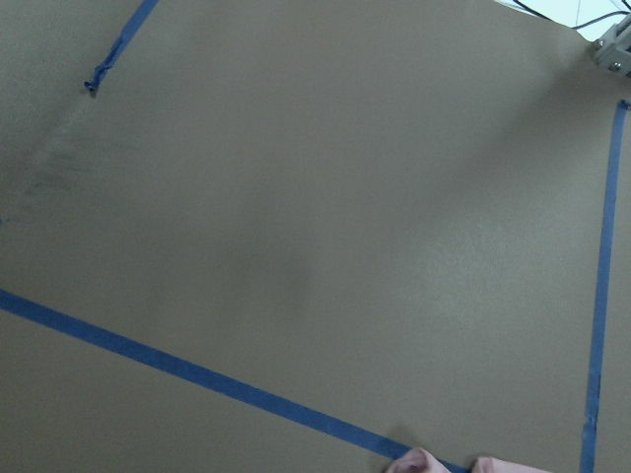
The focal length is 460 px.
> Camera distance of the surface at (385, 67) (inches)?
14.8 in.
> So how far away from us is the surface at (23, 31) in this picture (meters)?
0.325 m.
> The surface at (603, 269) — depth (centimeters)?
34.7 cm.
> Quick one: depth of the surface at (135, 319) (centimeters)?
27.2 cm.
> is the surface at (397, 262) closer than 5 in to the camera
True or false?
False.
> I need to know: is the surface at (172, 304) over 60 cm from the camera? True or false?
False.
